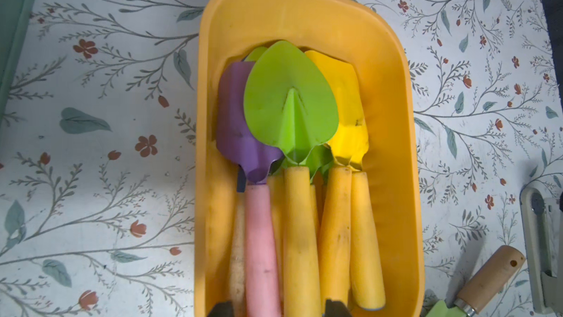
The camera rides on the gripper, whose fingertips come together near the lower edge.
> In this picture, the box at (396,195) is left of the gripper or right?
right
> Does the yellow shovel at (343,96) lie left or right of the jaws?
right
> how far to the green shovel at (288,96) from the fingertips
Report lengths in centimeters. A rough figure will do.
about 13 cm
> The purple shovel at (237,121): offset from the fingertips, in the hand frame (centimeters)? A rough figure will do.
3 cm to the left, 5 cm up, 11 cm forward
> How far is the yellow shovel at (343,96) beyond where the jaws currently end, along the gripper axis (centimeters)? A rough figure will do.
about 14 cm
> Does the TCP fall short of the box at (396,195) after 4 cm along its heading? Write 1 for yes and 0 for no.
1
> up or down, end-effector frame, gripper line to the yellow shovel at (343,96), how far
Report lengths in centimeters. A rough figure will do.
6 cm up
